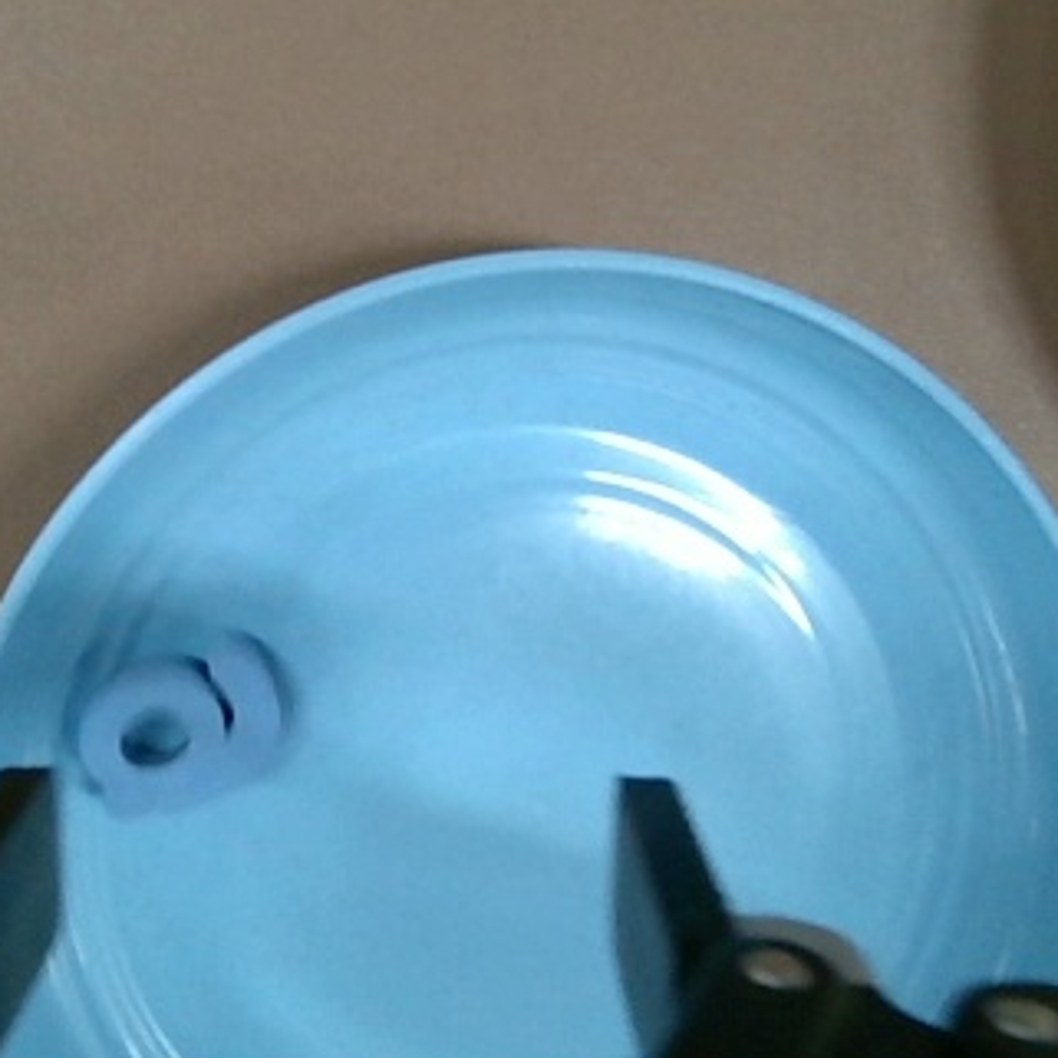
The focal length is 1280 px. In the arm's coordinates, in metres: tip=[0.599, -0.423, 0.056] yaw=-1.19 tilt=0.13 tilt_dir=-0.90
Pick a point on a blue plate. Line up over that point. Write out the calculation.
Blue plate: pixel (561, 522)
Going straight down, the gripper lands at: (317, 729)
Error right in the picture ≈ 0.044 m
Error up in the picture ≈ 0.034 m
Picture right, in the arm's axes = (cos(yaw), sin(yaw)) = (cos(-1.19), sin(-1.19)) = (0.372, -0.928)
Picture up, in the arm's axes = (-sin(yaw), cos(yaw)) = (0.928, 0.372)
Move = error right × picture right + error up × picture up = 0.044 × (0.372, -0.928) + 0.034 × (0.928, 0.372) = (0.048, -0.028) m
Goal = tip + move = (0.599, -0.423) + (0.048, -0.028) = (0.647, -0.451) m
Distance to move = √(0.048² + (-0.028)²) = 0.056 m
Lined up to begin with (within 0.02 m)? 0.056 ≥ 0.02, so no
